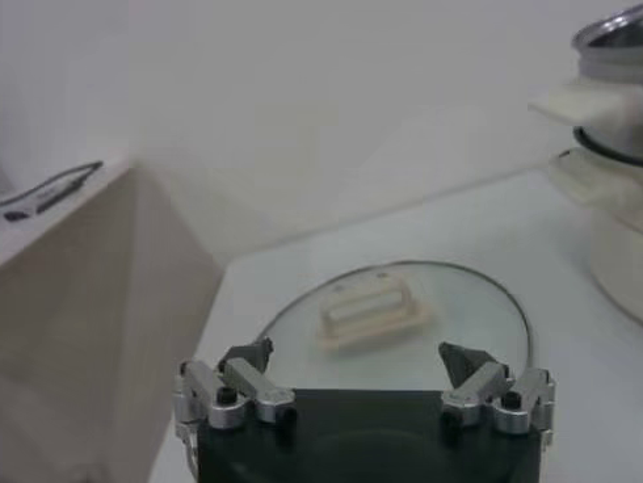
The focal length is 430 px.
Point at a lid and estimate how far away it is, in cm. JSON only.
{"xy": [357, 336], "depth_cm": 39.5}
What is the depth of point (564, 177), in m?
0.334
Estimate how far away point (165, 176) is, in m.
0.637
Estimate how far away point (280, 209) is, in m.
0.669
